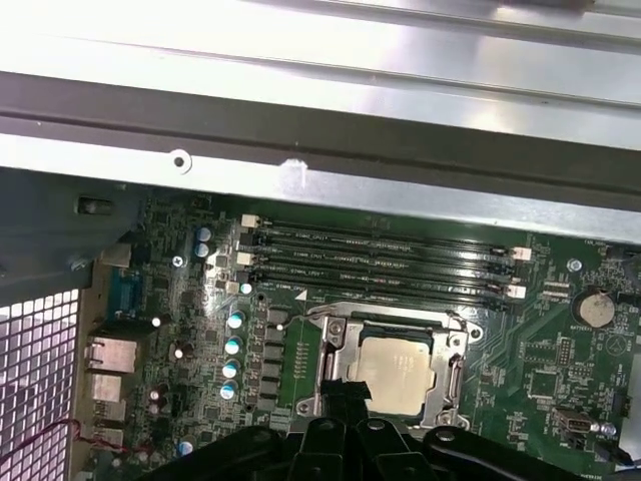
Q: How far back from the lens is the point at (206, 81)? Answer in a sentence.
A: That's 245 mm.
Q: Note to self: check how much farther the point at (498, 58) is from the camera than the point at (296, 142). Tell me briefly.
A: Looks like 167 mm.
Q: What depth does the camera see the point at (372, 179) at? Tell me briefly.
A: Roughly 81 mm from the viewpoint.
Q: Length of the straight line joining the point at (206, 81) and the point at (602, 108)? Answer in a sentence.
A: That's roughly 250 mm.
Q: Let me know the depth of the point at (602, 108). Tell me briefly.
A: Looks like 248 mm.
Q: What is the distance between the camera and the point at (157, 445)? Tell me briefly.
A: Estimated at 235 mm.
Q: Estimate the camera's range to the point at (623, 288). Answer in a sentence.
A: The camera is 235 mm from the point at (623, 288).
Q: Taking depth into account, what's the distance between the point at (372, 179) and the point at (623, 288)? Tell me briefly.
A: roughly 234 mm
